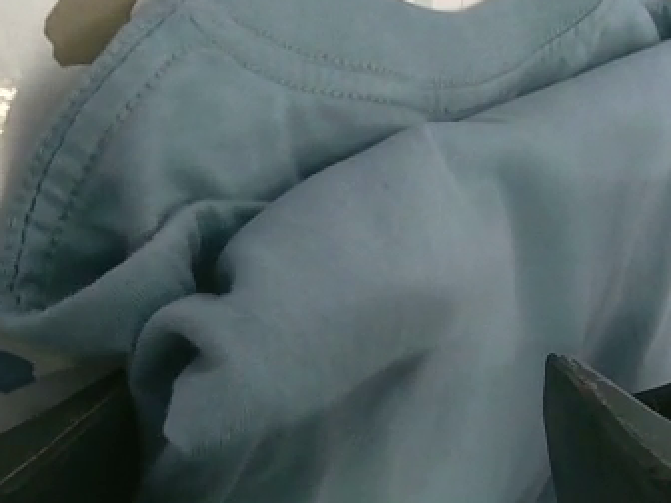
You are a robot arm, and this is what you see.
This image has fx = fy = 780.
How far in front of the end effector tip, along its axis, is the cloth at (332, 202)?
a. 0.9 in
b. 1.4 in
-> a. 0.9 in
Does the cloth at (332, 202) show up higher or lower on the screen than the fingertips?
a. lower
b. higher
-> b. higher
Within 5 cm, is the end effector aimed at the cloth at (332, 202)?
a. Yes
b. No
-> a. Yes
